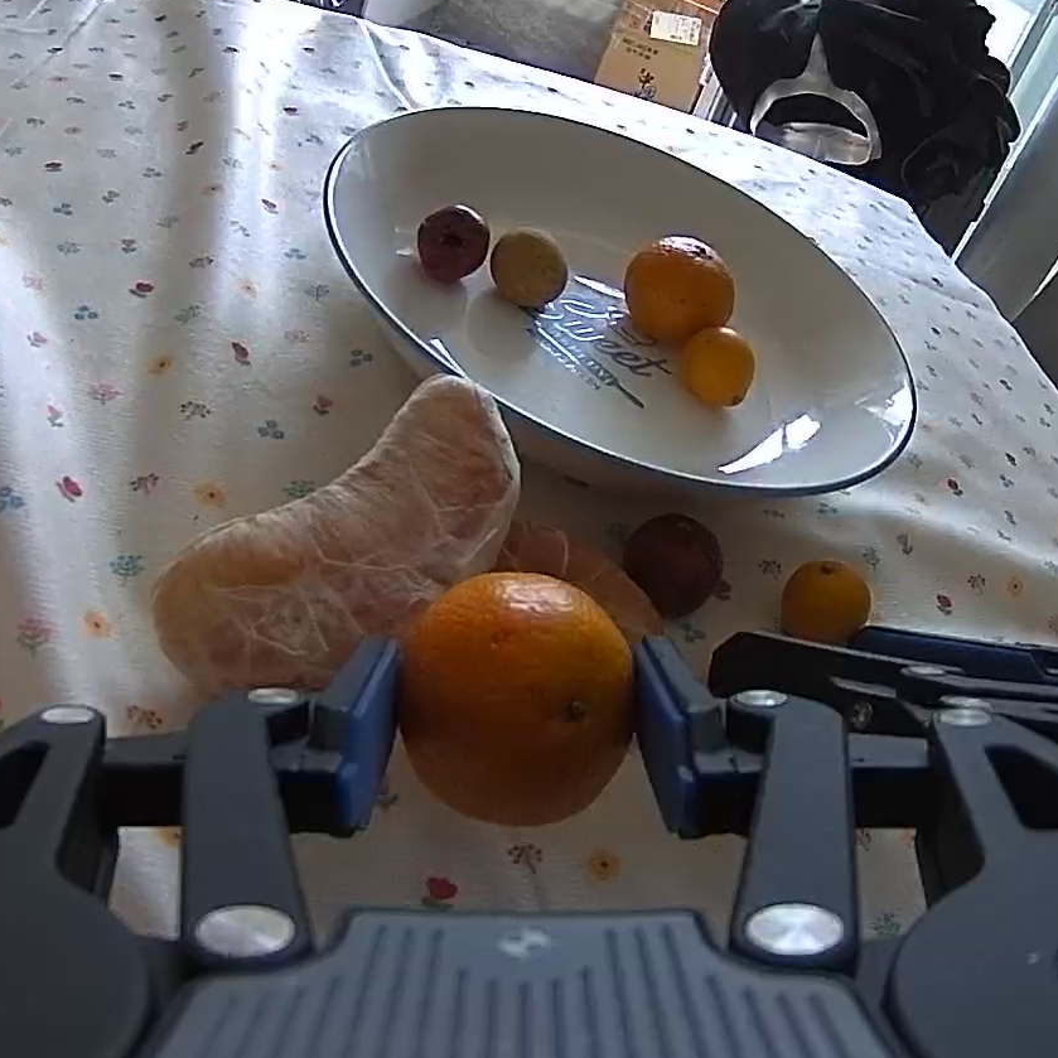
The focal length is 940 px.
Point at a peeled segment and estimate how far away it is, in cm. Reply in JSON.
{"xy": [267, 597], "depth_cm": 18.4}
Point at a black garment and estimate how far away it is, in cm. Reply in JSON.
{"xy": [906, 39], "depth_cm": 111.7}
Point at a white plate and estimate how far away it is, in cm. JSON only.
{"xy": [597, 404], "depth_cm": 29.7}
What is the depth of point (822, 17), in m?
1.168
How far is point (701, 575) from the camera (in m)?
0.243
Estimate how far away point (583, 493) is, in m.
0.268
